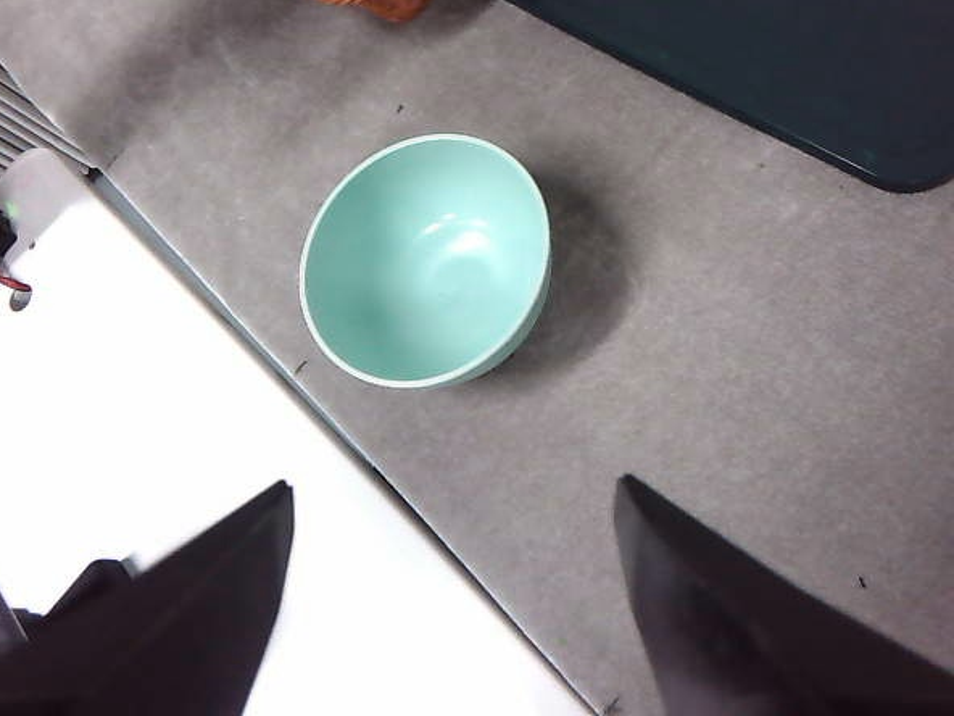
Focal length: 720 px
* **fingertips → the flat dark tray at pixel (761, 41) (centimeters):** 31.3
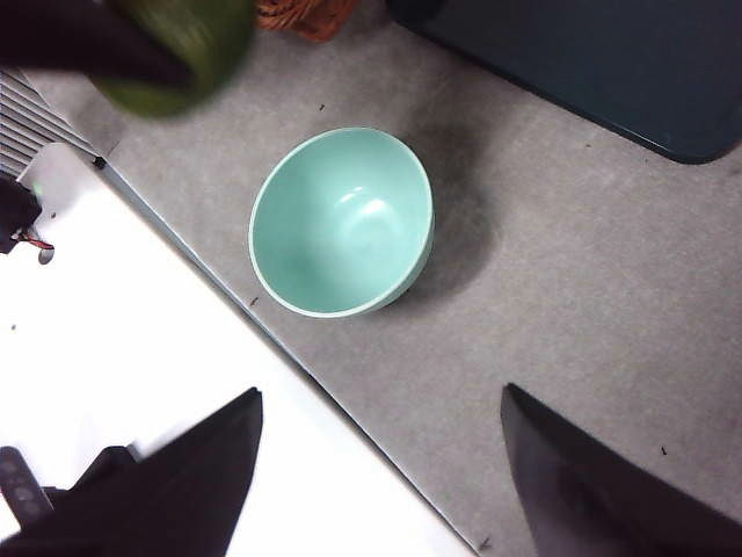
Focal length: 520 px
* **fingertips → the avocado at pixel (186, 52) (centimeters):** 10.6
